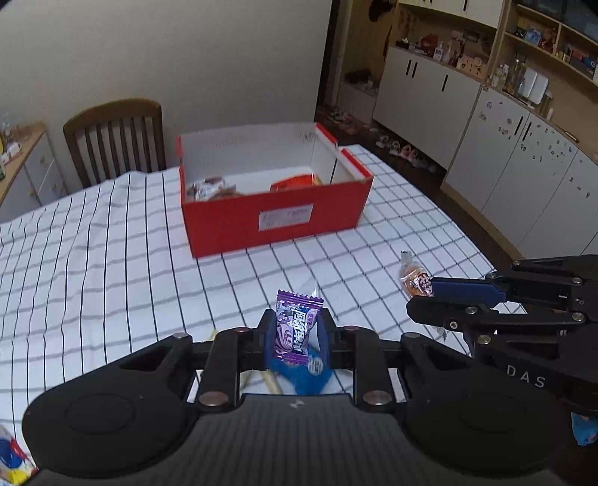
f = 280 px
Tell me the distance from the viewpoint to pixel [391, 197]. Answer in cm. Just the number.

56.6

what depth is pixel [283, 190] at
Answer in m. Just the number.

0.355

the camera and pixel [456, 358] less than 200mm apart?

Yes

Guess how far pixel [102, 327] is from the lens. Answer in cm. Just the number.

29.8

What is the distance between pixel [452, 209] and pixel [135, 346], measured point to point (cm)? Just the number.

218.2

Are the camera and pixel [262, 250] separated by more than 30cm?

Yes

